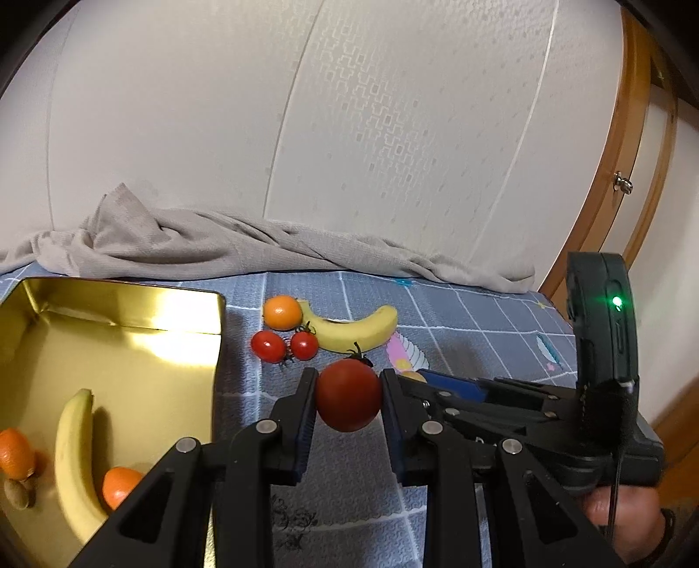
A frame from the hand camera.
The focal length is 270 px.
> Is pixel 177,137 nearer to the point the photo was taken from than pixel 518,424?
no
> Check which of pixel 311,133 and pixel 460,337 is farther from the camera.
pixel 460,337
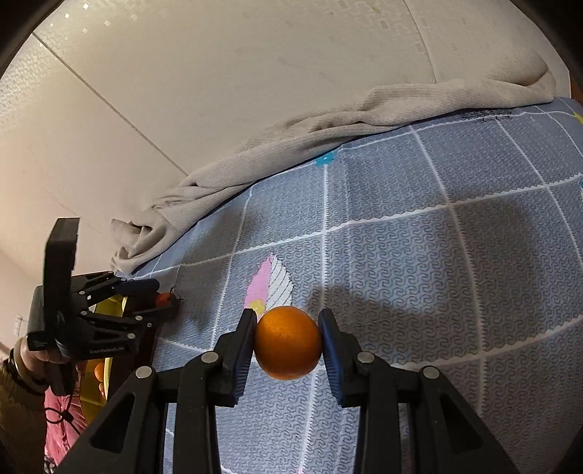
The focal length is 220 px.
> Is pixel 391,260 nearer to the point the photo was taken from than pixel 350,94?
yes
> Check which of pixel 344,276 and pixel 221,92 is farther from the camera.
pixel 221,92
